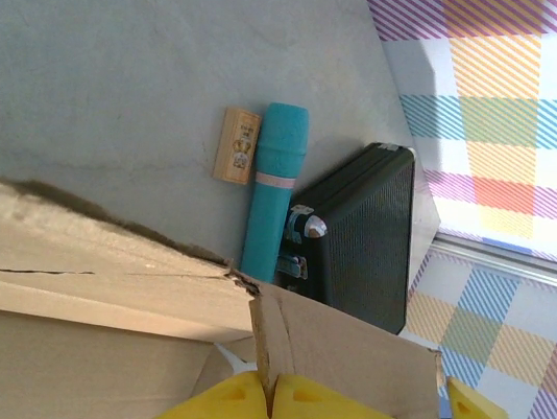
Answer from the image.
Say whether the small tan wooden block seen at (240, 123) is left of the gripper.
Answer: yes
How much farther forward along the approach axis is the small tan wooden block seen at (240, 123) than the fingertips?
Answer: 28.3 cm
